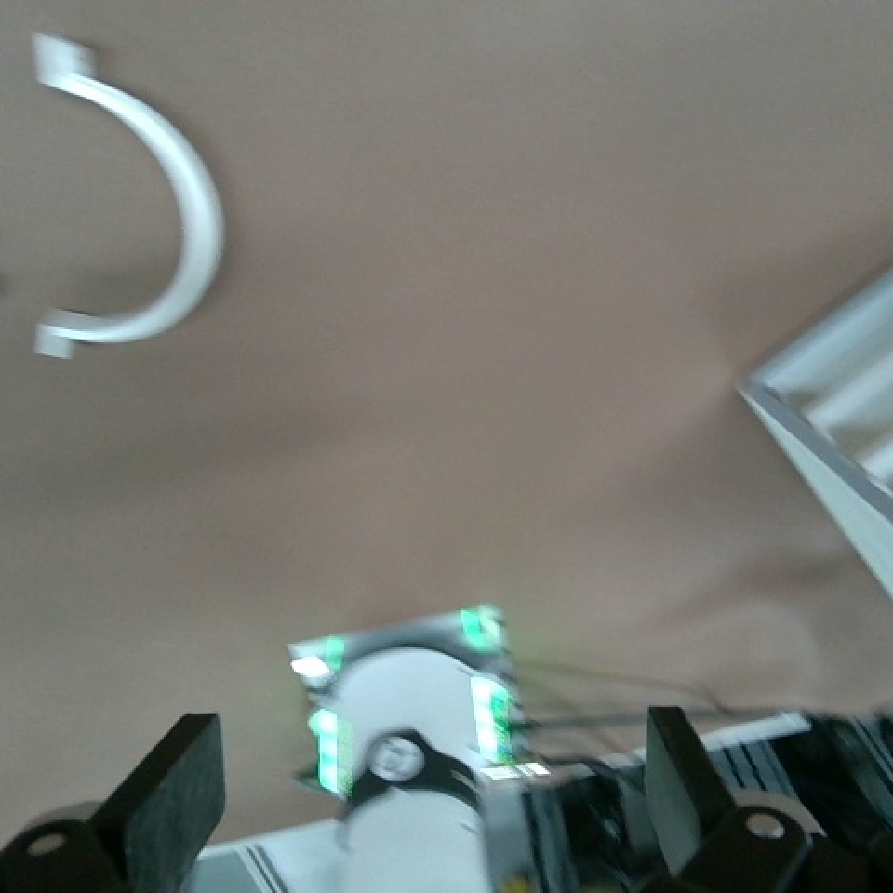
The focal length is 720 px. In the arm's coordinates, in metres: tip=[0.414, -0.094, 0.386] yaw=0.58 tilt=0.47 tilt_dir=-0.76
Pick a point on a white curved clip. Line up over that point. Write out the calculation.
White curved clip: pixel (62, 60)
Spot straight below the gripper: (398, 257)
Error right in the picture: about -0.182 m
Error up in the picture: about 0.125 m
Picture right, in the arm's axes = (cos(yaw), sin(yaw)) = (cos(0.58), sin(0.58)) = (0.836, 0.548)
Picture up, in the arm's axes = (-sin(yaw), cos(yaw)) = (-0.548, 0.836)
Move = error right * picture right + error up * picture up = -0.182 * (0.836, 0.548) + 0.125 * (-0.548, 0.836) = (-0.221, 0.005) m
Goal = tip + move = (0.414, -0.094) + (-0.221, 0.005) = (0.193, -0.089) m
Length of the move = sqrt((-0.221)^2 + 0.005^2) = 0.221 m
Already lined up (within 0.02 m)? 0.221 >= 0.02, so no
